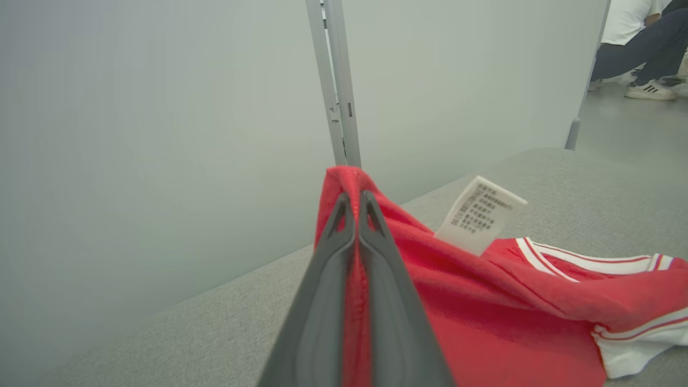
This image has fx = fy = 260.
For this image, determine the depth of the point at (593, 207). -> 42.6 cm
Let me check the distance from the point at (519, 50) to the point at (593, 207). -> 58.6 cm
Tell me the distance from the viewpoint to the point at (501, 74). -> 79.4 cm
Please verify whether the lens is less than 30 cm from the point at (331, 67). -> no
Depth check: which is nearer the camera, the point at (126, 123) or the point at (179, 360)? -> the point at (179, 360)
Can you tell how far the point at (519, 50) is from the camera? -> 78.3 cm
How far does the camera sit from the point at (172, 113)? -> 48.1 cm
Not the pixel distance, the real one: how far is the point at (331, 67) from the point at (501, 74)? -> 56.2 cm
